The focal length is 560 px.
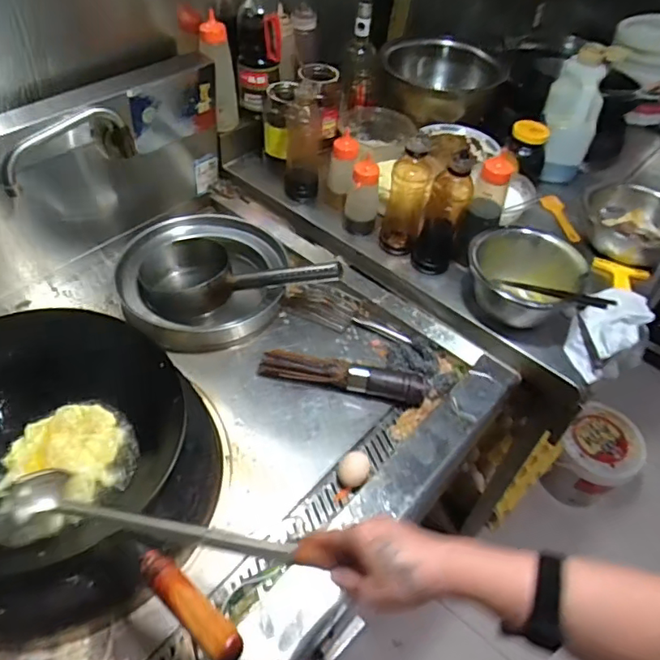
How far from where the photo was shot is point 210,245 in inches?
40.41

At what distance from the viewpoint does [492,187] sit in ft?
3.037

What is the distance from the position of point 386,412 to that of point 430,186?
14.81 inches

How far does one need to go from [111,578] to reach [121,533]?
0.070m

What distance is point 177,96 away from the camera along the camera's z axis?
996 millimetres

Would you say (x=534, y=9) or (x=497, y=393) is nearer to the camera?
(x=497, y=393)

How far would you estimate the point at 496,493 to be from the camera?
1187 millimetres

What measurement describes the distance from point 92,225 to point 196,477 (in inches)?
28.71

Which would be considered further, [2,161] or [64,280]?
[64,280]

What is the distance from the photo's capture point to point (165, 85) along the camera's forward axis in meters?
0.962

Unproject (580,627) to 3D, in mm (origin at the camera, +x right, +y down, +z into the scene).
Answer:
(173, 206, 387)

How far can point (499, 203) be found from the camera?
36.73 inches

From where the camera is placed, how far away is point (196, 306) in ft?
3.331

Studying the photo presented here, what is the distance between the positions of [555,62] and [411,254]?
0.781 m

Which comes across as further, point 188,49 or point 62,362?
point 188,49

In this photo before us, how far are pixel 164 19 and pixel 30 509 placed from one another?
1.083m

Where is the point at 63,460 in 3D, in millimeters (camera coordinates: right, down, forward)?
(-354, 173, 745)

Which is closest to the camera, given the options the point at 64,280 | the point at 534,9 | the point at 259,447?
the point at 259,447

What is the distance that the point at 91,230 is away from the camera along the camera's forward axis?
1.228 m

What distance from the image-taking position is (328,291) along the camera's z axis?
1079 millimetres

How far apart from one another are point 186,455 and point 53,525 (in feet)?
0.574

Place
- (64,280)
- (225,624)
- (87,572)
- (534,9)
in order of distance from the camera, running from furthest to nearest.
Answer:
(534,9) > (64,280) > (87,572) > (225,624)

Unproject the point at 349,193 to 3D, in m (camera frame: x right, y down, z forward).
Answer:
(0.035, -0.251, 1.029)
